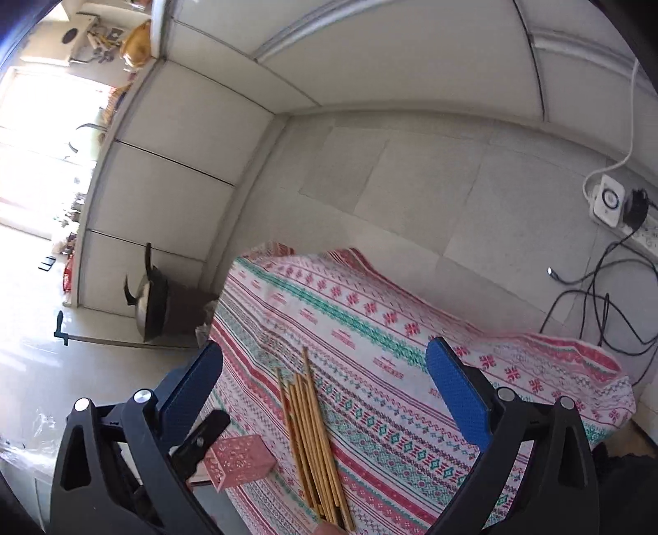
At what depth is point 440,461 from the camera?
17.7 centimetres

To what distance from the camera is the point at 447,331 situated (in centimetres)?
23.0

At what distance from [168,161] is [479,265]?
45.30 inches

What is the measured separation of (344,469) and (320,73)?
856mm

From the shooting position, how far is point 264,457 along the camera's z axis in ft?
1.072

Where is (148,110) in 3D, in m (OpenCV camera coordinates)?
(-0.724, -0.663, 0.686)

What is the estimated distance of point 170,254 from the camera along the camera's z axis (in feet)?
3.413

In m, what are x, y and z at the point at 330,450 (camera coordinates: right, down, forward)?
(0.007, 0.226, 0.265)

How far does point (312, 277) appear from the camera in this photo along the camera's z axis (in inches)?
14.14

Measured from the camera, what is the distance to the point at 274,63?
1.823 feet

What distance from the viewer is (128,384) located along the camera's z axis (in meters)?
0.677

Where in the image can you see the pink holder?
(238, 461)

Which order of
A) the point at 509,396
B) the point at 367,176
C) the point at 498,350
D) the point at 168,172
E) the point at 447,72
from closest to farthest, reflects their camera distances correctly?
the point at 509,396
the point at 498,350
the point at 447,72
the point at 367,176
the point at 168,172

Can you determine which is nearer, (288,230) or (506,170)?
(506,170)

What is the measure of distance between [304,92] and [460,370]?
2.978 ft

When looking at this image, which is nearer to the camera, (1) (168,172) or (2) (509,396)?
(2) (509,396)

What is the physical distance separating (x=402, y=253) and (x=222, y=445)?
0.527 m

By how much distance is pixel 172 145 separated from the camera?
2.721 feet

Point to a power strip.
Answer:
(646,238)
